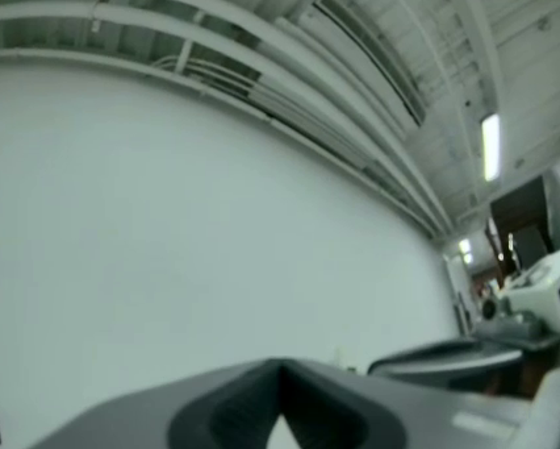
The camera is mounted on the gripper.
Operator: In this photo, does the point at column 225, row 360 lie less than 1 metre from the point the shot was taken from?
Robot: Yes
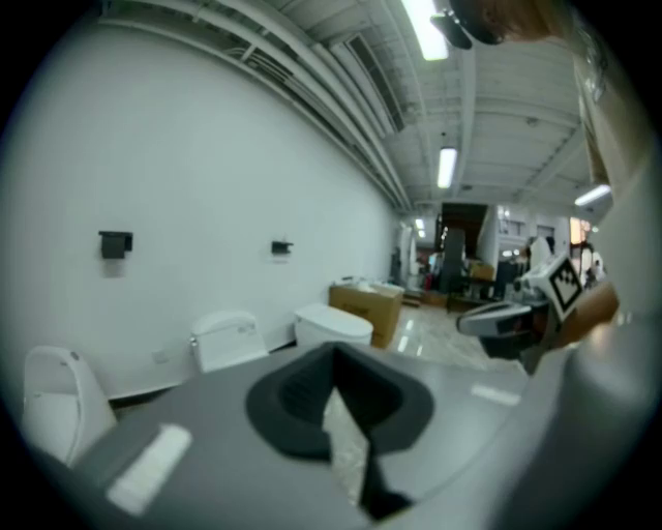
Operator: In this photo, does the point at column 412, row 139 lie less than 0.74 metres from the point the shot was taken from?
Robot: No
